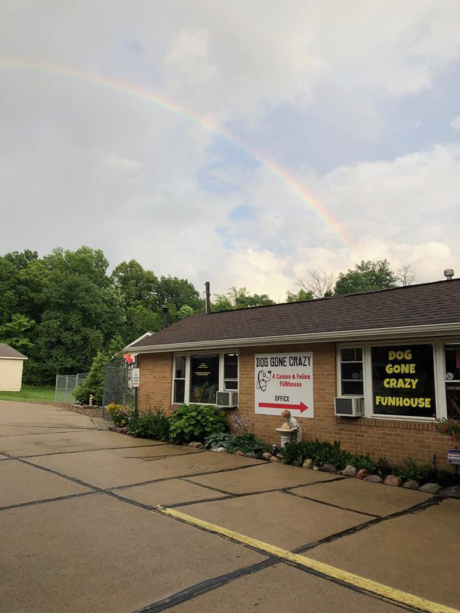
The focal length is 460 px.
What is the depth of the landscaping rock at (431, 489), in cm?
703.5
